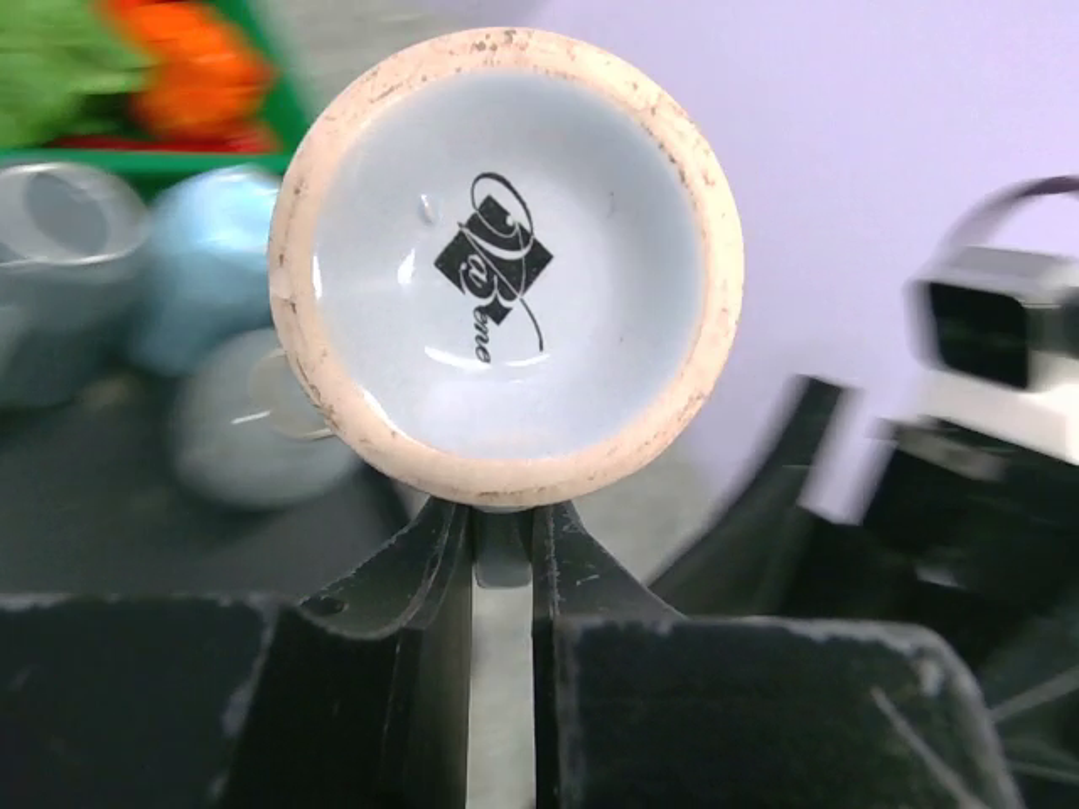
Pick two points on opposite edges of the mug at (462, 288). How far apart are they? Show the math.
True size ~ 6.6 cm
Opposite edges: (297, 371), (716, 162)
Size in the image = sqrt((716 - 297)**2 + (371 - 162)**2) = 468 px
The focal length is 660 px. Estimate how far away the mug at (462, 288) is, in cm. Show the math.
Distance from the camera = focal length * true size / size in the image = 660 * 6.6 / 468 = 9.3 cm
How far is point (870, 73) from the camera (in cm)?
59.8
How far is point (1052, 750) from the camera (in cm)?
16.4
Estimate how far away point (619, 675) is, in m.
0.033
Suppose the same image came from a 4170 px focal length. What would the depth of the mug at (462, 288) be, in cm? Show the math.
Distance from the camera = focal length * true size / size in the image = 4170 * 6.6 / 468 = 58.8 cm
